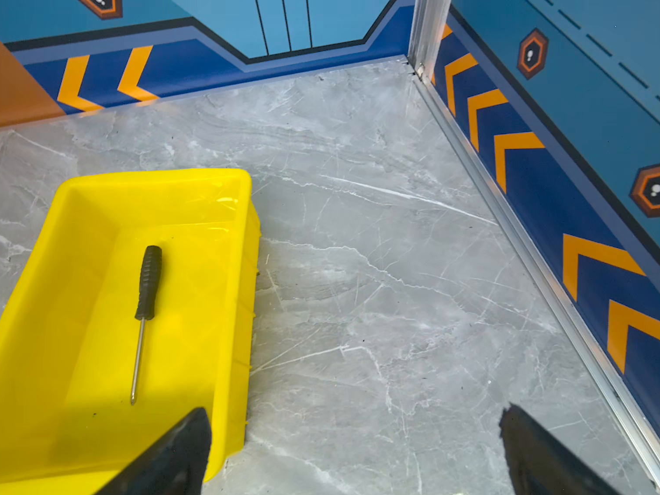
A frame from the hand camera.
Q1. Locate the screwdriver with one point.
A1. 147,285

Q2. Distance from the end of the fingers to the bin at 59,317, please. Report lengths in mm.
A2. 307 mm.

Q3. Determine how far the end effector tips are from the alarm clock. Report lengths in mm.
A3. Alarm clock not found.

